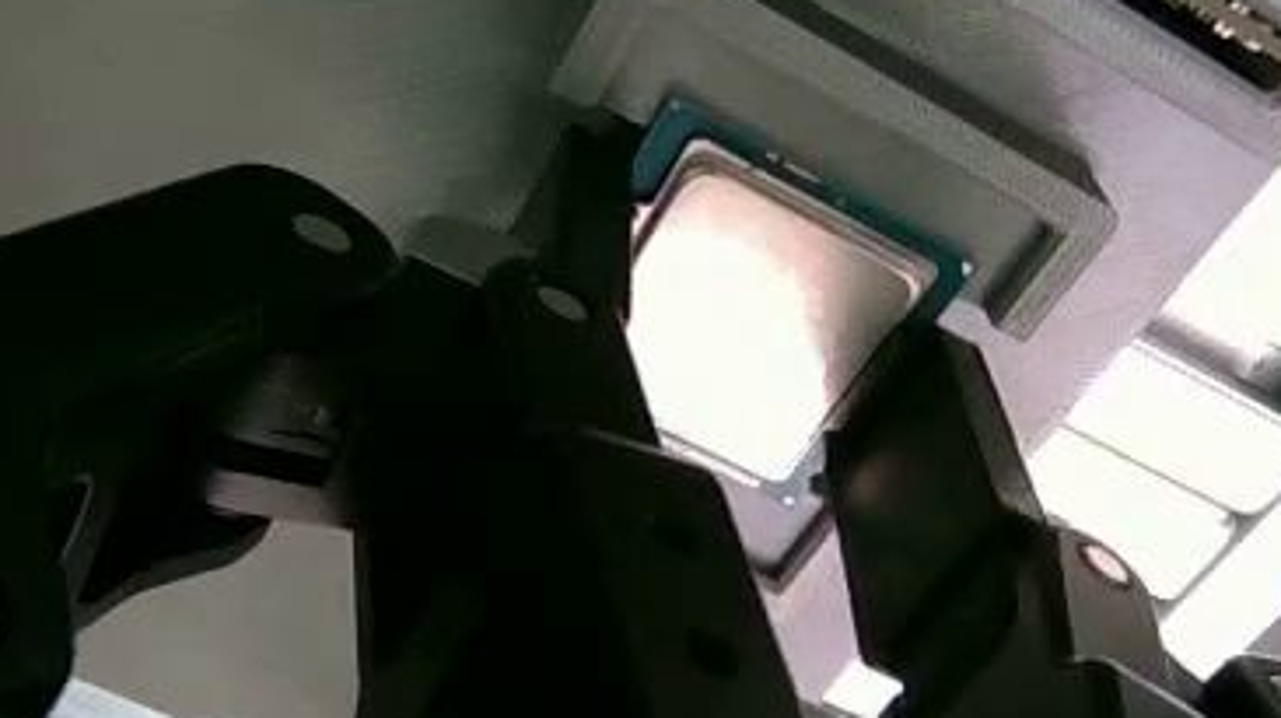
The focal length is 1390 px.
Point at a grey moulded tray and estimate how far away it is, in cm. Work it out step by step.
Location: (680, 19)
Edge pixels: (596, 2), (1087, 265)
Span in pixels = sqrt((1087 - 596)^2 + (265 - 2)^2) = 557 px
Actual span: about 5.8 cm
Distance = focal length * actual span / span in pixels = 1390 * 5.8 / 557 = 14.5 cm
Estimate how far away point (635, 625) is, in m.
0.082
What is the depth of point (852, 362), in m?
0.154
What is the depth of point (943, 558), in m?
0.136
